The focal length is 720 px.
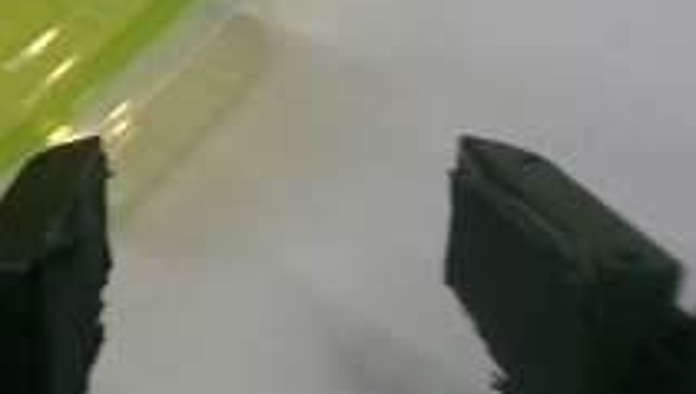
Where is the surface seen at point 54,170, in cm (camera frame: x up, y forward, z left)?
(0.3, 8.9, 3.8)

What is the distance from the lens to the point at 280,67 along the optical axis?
19.2 centimetres

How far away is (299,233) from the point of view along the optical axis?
0.538 ft

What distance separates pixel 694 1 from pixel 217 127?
12.1cm

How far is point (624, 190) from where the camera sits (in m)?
0.164

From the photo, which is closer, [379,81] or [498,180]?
[498,180]

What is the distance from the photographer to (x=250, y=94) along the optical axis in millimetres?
188

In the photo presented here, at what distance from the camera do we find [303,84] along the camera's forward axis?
0.188 m

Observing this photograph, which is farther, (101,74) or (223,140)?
(223,140)

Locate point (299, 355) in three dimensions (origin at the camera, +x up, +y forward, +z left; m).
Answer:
(-0.032, 0.149, 0.010)

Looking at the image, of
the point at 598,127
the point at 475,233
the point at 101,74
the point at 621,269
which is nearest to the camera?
the point at 621,269

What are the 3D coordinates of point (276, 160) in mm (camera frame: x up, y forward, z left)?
(9, 175, 18)

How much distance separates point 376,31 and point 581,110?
5.5 cm

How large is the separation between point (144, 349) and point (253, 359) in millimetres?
24

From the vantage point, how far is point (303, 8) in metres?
0.204

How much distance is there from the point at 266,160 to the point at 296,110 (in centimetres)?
1.7

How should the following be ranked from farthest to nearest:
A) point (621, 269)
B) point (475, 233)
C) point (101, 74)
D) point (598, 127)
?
point (598, 127)
point (101, 74)
point (475, 233)
point (621, 269)

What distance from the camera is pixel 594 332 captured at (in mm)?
70

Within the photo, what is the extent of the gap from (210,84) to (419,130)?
57 mm

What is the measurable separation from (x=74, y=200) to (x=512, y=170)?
52 mm

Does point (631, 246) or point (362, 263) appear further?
point (362, 263)

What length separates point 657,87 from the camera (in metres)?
0.177

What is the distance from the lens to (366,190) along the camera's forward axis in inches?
6.65
